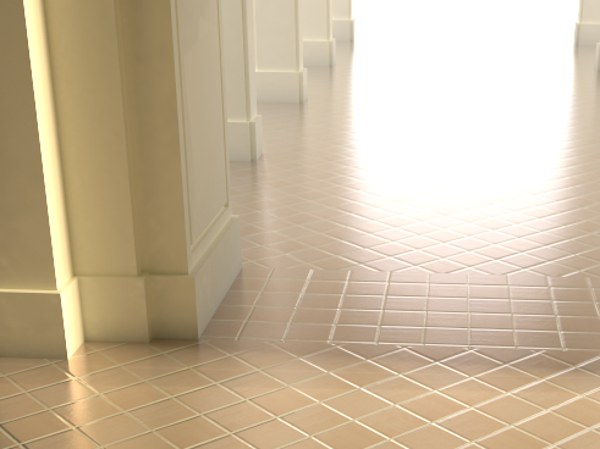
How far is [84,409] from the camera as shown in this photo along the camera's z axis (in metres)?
5.96

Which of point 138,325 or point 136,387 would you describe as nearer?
point 136,387

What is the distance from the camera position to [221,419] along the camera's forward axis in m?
5.79

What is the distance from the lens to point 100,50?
21.2 feet

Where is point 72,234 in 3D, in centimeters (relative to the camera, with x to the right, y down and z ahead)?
(-140, 8, 680)

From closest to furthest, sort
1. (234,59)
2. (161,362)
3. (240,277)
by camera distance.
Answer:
1. (161,362)
2. (240,277)
3. (234,59)

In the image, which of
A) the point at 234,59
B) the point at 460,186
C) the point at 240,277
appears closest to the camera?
the point at 240,277

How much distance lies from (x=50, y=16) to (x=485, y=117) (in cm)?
889

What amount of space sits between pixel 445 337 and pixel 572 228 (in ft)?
9.45

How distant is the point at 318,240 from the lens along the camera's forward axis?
355 inches

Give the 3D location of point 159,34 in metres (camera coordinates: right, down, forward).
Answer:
(-0.80, -1.09, 6.49)

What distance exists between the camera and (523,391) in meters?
6.04

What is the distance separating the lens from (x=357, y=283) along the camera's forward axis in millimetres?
7945

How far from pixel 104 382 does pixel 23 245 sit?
37.7 inches

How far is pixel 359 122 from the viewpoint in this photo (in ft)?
46.4

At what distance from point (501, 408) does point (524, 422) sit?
8.3 inches

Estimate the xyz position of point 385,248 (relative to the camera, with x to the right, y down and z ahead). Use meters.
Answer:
(0.70, 0.20, 8.79)

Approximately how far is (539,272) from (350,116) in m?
6.79

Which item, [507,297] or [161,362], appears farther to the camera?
[507,297]

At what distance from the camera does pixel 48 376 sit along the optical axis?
21.0 feet

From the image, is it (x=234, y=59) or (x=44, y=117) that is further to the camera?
(x=234, y=59)

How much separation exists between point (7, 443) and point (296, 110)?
32.6ft

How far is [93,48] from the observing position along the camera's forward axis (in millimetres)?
6463
